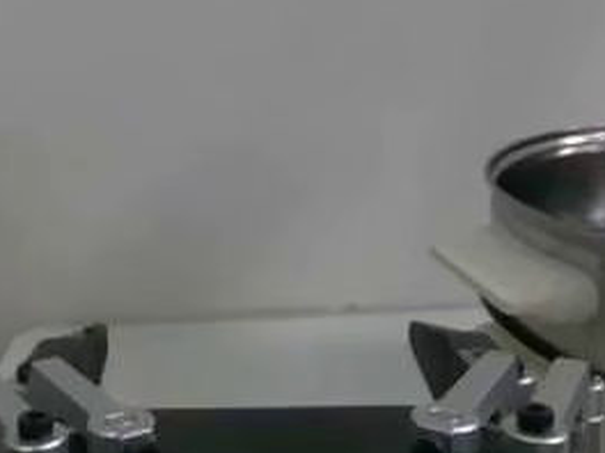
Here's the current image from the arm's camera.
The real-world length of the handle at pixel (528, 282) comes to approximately 3 inches.
